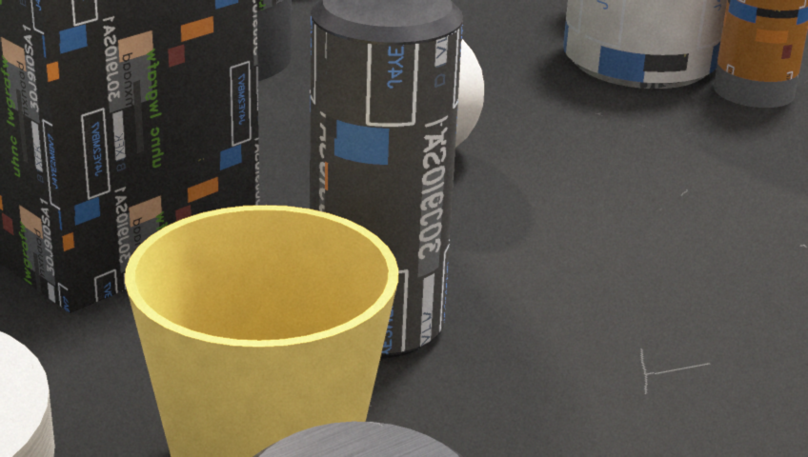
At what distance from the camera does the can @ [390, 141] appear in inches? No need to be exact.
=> about 19 inches
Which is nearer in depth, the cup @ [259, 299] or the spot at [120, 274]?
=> the cup @ [259, 299]
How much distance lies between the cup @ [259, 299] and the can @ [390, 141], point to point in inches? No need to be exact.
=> about 3 inches
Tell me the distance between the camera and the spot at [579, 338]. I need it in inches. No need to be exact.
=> about 22 inches
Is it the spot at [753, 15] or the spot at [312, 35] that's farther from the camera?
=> the spot at [753, 15]
